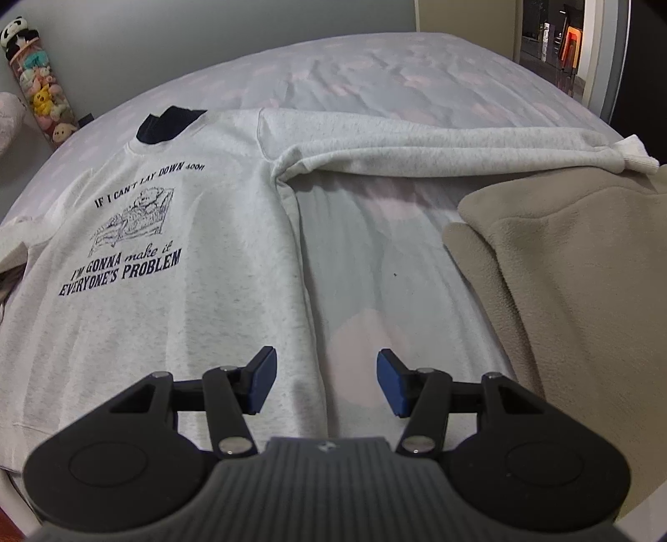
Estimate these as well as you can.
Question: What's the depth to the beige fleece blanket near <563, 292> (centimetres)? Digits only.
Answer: 16.6

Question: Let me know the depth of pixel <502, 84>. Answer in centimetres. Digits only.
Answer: 51.8

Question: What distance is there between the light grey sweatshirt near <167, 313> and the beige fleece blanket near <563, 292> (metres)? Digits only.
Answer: 0.343

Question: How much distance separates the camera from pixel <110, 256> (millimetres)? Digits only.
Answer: 352

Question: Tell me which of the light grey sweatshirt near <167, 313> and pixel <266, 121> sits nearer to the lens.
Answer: light grey sweatshirt near <167, 313>

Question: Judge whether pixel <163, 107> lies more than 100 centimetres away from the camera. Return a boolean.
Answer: false

